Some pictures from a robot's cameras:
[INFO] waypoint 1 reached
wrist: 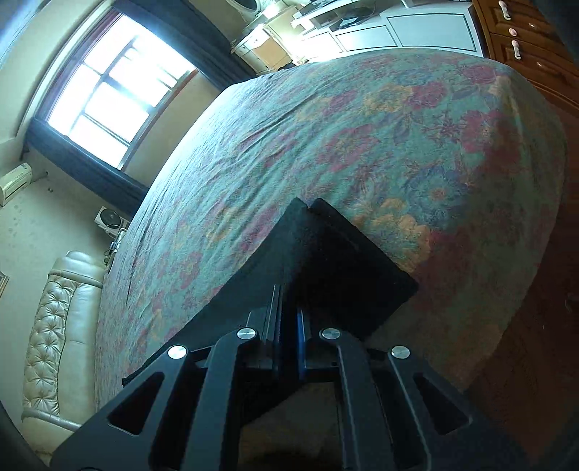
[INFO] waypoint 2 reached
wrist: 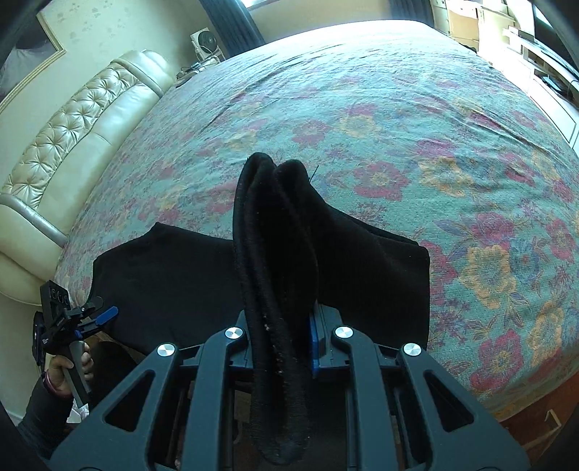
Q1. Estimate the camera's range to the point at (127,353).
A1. ~284 millimeters

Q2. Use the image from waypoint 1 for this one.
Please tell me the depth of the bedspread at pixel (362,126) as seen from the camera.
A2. ~233 millimeters

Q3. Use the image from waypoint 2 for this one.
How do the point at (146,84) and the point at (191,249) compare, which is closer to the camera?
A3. the point at (191,249)

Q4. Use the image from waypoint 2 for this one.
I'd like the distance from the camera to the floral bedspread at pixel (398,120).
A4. ~323 millimeters

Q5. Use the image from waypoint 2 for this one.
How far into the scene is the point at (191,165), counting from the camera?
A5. ~479 millimeters

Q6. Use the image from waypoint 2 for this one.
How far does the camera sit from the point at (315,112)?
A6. ~410 millimeters

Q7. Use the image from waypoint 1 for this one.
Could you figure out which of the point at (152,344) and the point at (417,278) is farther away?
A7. the point at (152,344)

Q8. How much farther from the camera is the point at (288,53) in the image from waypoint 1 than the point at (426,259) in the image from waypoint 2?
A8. 1395 millimeters

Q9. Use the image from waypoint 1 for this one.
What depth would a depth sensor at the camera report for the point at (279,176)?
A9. ~294 millimeters

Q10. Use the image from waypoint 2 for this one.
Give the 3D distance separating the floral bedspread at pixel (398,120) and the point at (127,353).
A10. ~644 millimeters

